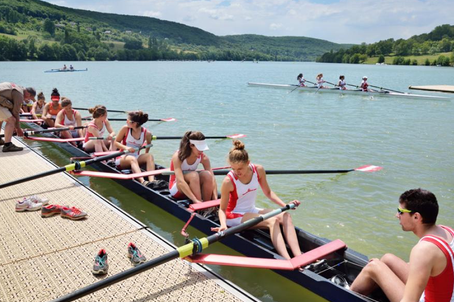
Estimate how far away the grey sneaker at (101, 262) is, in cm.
429.3
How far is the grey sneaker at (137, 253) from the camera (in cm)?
454.3
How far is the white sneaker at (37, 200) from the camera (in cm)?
610.9
